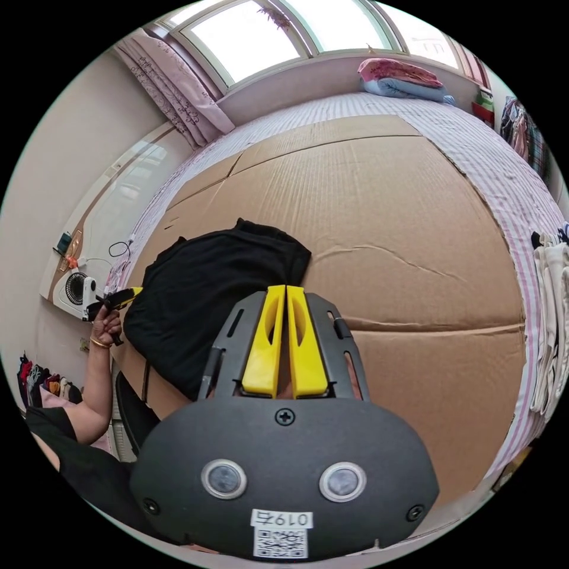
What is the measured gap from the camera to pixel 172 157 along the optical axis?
1542 millimetres

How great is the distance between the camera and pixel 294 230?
338 millimetres

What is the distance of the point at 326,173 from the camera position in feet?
1.250

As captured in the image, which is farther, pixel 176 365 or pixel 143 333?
pixel 143 333

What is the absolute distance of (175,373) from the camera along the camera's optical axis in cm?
26.0

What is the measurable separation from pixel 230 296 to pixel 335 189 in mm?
335

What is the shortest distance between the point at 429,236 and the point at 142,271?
1.102 m

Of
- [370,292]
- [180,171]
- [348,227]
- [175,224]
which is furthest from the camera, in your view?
[180,171]

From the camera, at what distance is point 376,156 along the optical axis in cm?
34.1

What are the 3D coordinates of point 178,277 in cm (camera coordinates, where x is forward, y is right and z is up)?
(43.5, -32.0, 3.6)

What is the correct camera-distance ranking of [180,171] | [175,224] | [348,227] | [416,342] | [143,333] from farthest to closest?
[180,171] → [175,224] → [143,333] → [348,227] → [416,342]

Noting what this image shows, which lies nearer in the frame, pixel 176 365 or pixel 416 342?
pixel 416 342

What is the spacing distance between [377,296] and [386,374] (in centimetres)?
11.0

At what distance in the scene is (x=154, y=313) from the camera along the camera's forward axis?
0.415 m

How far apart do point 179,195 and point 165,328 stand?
3.453ft

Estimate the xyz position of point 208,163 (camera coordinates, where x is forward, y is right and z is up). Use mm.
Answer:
(1083, -649, 1061)

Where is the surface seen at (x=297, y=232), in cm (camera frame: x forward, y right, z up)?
(33.3, 2.4, 11.8)

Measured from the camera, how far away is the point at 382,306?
21.4 centimetres

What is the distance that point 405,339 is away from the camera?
0.603 feet

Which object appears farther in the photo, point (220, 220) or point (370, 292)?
point (220, 220)

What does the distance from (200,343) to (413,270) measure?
0.393 metres

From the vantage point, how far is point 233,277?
1.077 ft

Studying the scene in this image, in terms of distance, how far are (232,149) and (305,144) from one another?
2.932 ft
